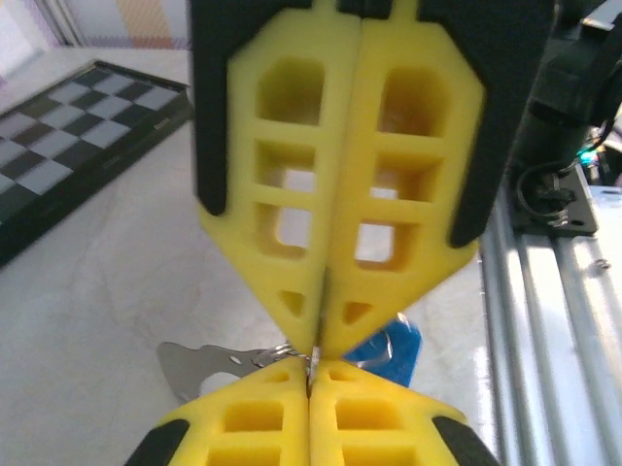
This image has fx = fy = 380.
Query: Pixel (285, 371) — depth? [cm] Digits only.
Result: 8.2
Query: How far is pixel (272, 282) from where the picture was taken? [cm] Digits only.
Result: 7.3
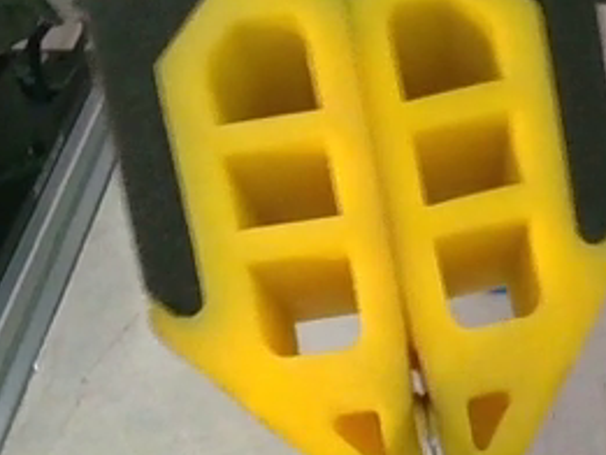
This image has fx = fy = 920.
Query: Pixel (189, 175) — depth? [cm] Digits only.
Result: 9.3
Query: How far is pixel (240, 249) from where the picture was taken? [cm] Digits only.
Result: 9.4
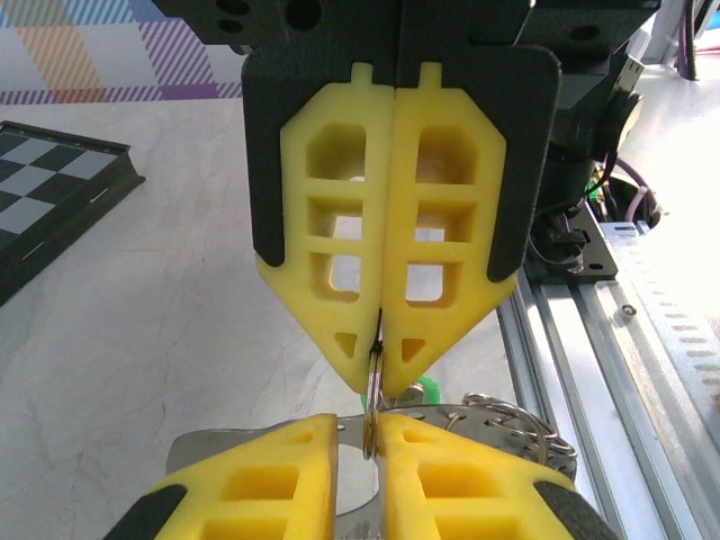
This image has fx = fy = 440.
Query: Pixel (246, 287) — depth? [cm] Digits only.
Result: 36.6
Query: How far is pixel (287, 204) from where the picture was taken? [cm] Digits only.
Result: 8.4
